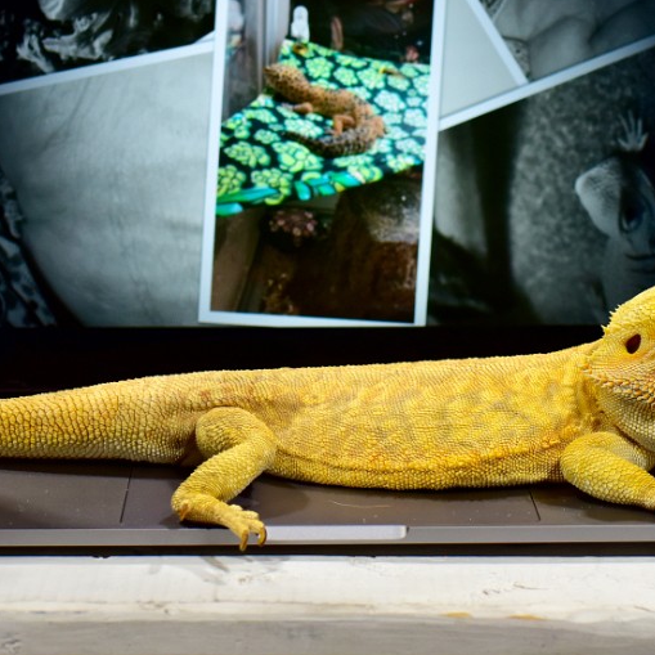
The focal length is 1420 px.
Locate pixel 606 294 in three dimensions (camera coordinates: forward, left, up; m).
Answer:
(1.05, -0.21, 0.02)

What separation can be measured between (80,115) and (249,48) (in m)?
0.13

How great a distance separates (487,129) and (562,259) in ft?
0.36

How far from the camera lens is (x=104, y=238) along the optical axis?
40.6 inches

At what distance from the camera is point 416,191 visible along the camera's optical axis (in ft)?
3.43

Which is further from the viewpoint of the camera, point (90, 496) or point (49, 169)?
point (49, 169)

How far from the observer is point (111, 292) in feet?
3.39

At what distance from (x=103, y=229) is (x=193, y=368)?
0.12 m

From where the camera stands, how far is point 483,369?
2.99 feet

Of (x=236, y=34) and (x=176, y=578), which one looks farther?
(x=236, y=34)

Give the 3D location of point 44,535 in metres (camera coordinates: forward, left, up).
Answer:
(0.81, 0.16, -0.12)

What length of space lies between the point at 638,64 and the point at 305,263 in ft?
0.92

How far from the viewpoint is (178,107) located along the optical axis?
102 cm

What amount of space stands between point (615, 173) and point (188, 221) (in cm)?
31

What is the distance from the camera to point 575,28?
3.40 ft

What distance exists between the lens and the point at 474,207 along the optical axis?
105 centimetres

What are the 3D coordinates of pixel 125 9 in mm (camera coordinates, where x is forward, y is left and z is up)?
(1003, 144, 227)

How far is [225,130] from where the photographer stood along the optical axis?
1023mm

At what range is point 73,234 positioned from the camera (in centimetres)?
103

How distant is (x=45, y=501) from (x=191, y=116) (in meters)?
0.32

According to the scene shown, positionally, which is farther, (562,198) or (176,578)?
(562,198)
